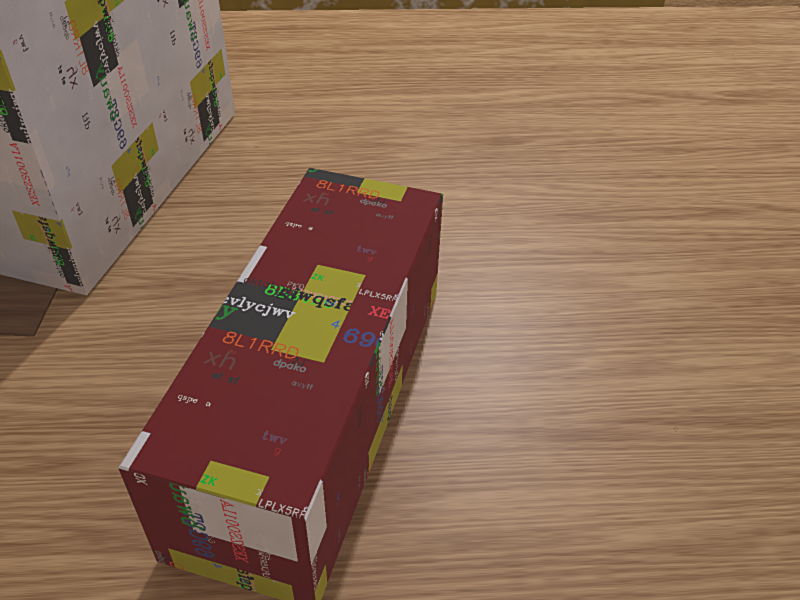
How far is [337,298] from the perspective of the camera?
0.355 metres

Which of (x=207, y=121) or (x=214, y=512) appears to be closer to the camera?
(x=214, y=512)

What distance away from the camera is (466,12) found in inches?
27.99

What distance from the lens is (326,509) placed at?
307 millimetres

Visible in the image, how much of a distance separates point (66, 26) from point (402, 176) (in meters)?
0.228

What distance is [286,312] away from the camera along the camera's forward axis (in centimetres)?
34.8

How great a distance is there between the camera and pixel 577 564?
0.348m

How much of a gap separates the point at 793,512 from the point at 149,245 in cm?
37.4

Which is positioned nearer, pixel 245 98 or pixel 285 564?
pixel 285 564

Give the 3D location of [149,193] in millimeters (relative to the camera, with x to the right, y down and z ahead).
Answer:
(-153, -65, 495)

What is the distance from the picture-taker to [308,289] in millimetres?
359

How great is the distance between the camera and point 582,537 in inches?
14.05

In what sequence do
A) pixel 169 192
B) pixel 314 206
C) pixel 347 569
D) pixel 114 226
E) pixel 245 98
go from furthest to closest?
1. pixel 245 98
2. pixel 169 192
3. pixel 114 226
4. pixel 314 206
5. pixel 347 569

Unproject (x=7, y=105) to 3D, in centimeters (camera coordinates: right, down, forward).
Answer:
(-17.9, -8.9, 36.9)

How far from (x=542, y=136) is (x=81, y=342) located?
0.339 meters

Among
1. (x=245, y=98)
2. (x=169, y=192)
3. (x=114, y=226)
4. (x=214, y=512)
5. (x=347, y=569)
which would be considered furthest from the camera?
(x=245, y=98)

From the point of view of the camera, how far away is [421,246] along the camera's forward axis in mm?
382

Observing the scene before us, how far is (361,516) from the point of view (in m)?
0.362

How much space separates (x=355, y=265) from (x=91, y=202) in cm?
16.6

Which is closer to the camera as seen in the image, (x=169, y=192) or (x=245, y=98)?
(x=169, y=192)

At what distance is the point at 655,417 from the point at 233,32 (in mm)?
476

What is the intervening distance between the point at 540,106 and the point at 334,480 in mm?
387

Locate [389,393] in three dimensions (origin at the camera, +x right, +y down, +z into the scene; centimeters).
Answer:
(-0.5, 4.4, 38.4)
